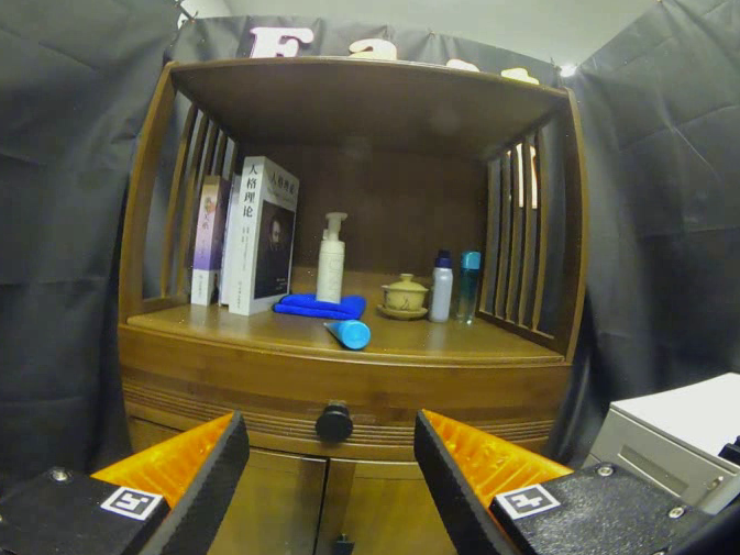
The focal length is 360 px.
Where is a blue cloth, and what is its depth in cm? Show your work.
Position in the image: (298, 303)
Endpoints: (275, 304), (365, 308)
Size in pixels = √((365 - 275)² + (308 - 304)²) = 90 px
True size ≈ 14.8 cm
Distance = focal length · true size / size in pixels = 360 · 14.8 / 90 = 59.2 cm
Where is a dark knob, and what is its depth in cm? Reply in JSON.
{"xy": [332, 424], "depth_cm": 31.2}
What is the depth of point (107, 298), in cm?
93.8
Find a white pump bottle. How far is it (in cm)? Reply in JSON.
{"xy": [332, 248], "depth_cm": 63.0}
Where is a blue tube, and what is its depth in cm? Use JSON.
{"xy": [351, 331], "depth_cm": 37.0}
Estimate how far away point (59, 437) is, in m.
0.70
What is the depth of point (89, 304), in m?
0.87
